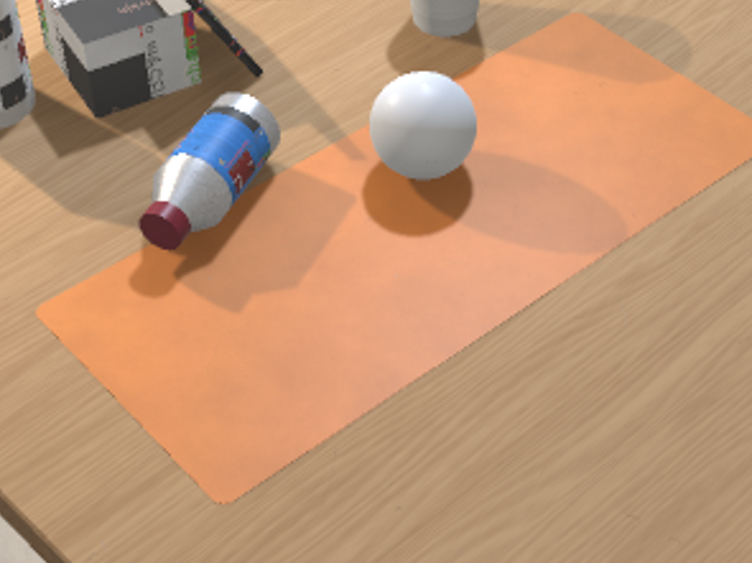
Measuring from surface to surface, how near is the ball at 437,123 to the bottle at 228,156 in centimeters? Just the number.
6.1
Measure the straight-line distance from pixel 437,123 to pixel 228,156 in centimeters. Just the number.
13.6
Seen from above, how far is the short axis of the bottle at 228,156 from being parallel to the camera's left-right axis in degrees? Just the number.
26
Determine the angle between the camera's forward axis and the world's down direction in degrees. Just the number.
44
